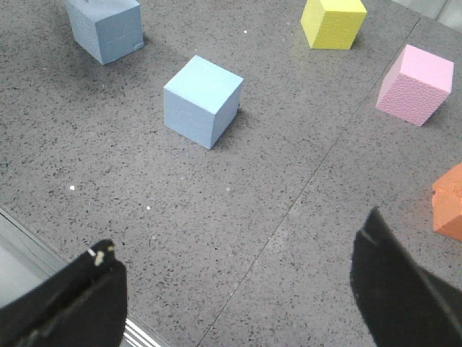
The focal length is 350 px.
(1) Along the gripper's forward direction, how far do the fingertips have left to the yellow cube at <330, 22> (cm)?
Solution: 41.5 cm.
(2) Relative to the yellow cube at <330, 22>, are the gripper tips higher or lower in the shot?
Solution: Lower.
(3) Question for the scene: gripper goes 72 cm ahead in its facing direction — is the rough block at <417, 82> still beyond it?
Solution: No.
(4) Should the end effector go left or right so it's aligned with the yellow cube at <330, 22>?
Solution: Right.
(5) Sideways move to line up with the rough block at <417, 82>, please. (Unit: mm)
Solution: Right by 210 mm.
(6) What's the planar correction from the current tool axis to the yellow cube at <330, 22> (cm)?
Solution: Right by 13.0 cm, up by 8.2 cm.
